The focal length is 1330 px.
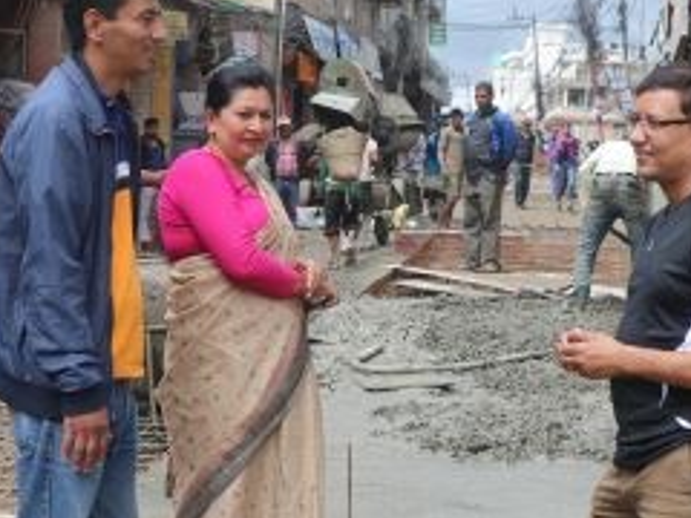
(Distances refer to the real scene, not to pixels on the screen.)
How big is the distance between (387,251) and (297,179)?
2111mm

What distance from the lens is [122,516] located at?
3244 mm

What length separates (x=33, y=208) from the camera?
2905 mm

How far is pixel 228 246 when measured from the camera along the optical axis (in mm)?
3301

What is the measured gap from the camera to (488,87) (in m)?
13.2

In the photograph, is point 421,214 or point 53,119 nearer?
point 53,119

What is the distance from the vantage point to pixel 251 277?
131 inches

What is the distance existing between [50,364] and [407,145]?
112ft

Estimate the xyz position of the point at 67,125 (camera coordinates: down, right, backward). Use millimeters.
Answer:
(-299, -622, -2964)

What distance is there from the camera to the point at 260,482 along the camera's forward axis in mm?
3415

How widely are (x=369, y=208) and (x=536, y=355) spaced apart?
10690 mm

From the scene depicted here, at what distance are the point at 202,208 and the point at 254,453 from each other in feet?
2.09

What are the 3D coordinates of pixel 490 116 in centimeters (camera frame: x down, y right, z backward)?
(-139, 142, -1312)

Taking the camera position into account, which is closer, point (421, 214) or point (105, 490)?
point (105, 490)

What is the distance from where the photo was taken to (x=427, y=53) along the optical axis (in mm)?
59018

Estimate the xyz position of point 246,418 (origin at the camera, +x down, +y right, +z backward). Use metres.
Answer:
(0.41, -0.25, -3.37)

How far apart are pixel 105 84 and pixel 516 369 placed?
17.2 feet

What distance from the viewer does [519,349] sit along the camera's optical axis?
8.62 metres

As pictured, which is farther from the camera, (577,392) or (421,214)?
(421,214)

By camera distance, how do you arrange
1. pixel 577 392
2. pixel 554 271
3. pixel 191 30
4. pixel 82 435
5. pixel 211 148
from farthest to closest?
pixel 191 30 > pixel 554 271 > pixel 577 392 > pixel 211 148 > pixel 82 435

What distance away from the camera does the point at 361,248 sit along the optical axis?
17698 millimetres

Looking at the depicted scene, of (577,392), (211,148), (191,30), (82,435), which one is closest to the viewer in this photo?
(82,435)

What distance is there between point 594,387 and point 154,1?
16.0 feet
